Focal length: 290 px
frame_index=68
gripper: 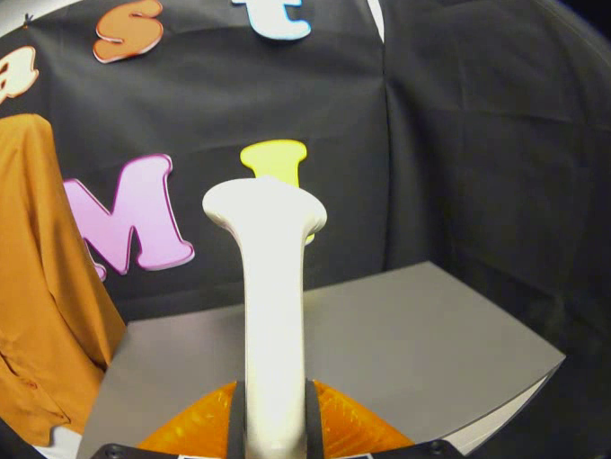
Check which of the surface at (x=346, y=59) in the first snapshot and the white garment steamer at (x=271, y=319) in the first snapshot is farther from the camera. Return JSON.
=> {"answer": "surface at (x=346, y=59) in the first snapshot"}
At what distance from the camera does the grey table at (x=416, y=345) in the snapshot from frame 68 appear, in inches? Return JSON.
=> {"answer_in": 11.7}
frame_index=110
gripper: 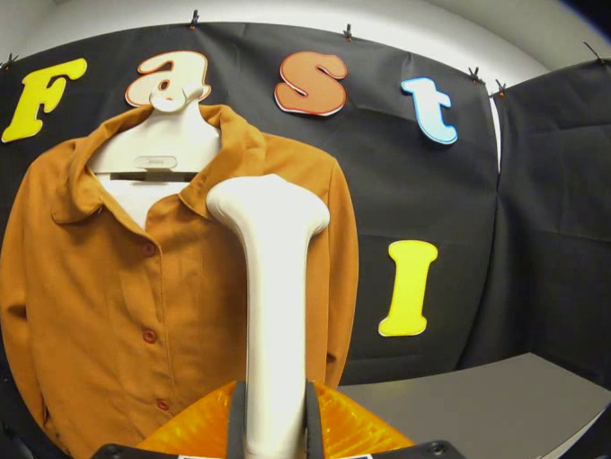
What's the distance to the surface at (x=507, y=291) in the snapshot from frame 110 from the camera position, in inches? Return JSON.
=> {"answer_in": 31.4}
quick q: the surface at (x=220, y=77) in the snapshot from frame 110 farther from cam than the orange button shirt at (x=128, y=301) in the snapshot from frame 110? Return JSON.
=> {"answer": true}
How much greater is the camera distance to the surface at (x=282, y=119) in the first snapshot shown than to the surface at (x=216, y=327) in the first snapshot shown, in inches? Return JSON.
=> {"answer_in": 12.9}
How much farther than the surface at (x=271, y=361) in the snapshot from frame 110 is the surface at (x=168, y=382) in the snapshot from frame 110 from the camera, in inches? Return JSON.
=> {"answer_in": 4.5}
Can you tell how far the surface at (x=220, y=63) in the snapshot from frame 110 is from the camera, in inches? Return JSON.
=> {"answer_in": 26.4}
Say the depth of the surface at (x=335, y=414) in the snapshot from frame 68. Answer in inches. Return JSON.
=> {"answer_in": 3.8}
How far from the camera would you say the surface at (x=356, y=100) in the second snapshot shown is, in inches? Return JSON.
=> {"answer_in": 29.4}
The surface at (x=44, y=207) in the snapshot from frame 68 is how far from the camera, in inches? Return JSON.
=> {"answer_in": 8.9}
